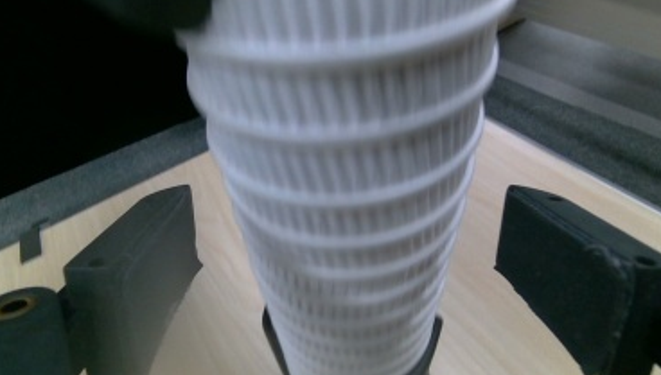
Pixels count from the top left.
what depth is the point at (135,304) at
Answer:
about 6.5 cm
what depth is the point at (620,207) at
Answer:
about 39.5 cm
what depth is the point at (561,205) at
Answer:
about 8.6 cm
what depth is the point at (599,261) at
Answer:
about 7.0 cm
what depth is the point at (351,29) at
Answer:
about 6.8 cm
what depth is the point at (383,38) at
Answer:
about 7.0 cm
